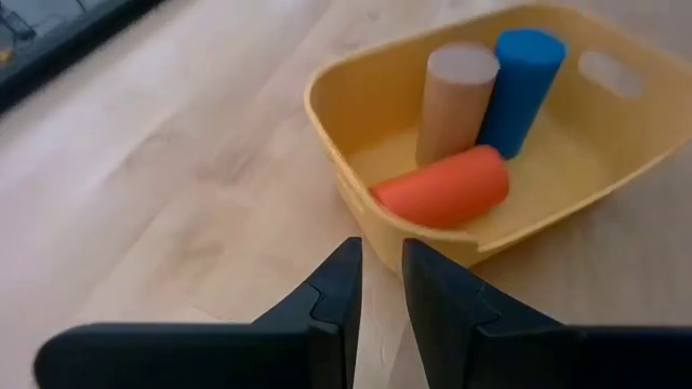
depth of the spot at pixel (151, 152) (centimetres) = 21.5
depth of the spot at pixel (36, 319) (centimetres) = 15.6
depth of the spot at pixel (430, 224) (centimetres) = 15.5
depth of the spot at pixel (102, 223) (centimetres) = 18.6
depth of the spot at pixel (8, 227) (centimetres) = 18.6
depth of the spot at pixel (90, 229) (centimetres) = 18.3
